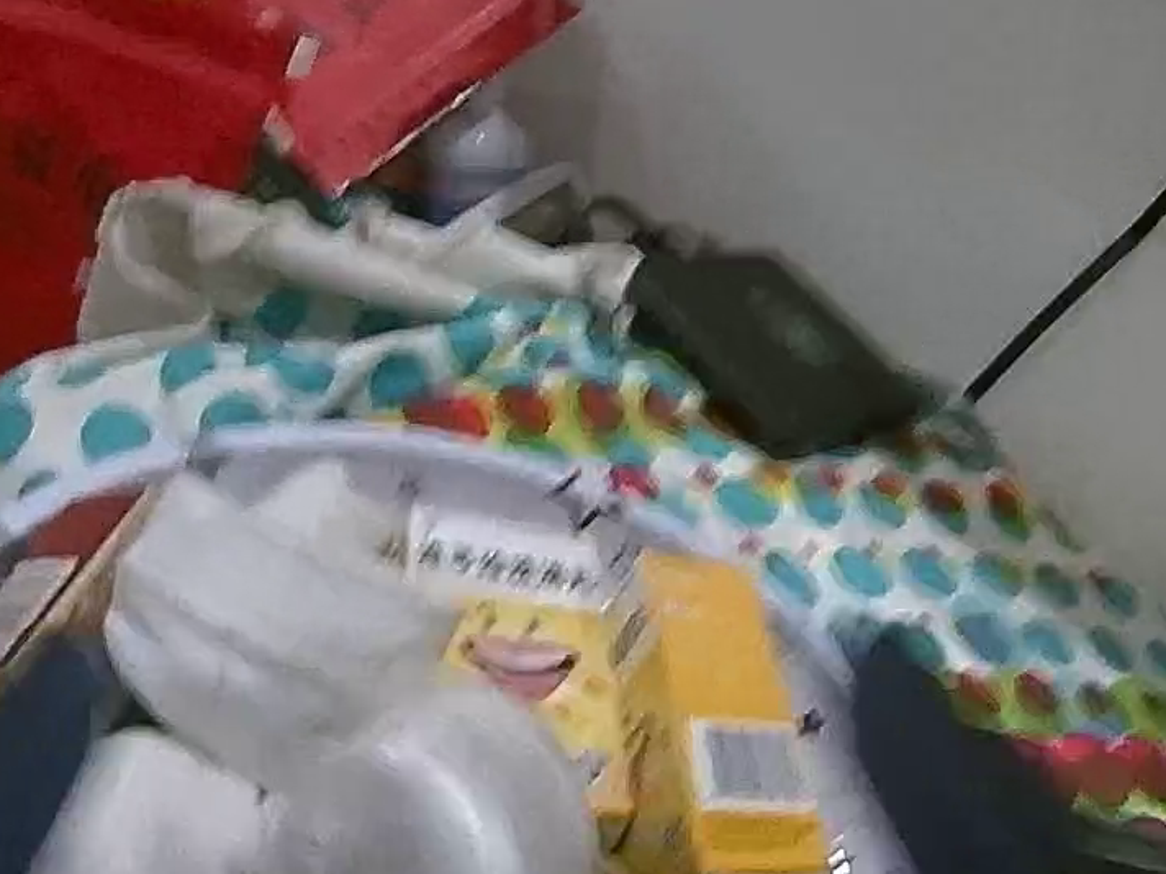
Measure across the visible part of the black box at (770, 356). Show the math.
Real size ≈ 13.0 cm
Opposite edges: (645, 248), (874, 446)
Size in the image = √((874 − 645)² + (446 − 248)²) = 303 px
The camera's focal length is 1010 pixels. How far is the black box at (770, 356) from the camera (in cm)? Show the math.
Depth = focal length × real size / size in the image = 1010 × 13.0 / 303 = 43.3 cm
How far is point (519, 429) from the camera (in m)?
0.334
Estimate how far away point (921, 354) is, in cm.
43.4
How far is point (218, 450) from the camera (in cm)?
26.4
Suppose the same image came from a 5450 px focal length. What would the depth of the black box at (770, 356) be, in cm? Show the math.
Depth = focal length × real size / size in the image = 5450 × 13.0 / 303 = 233.8 cm
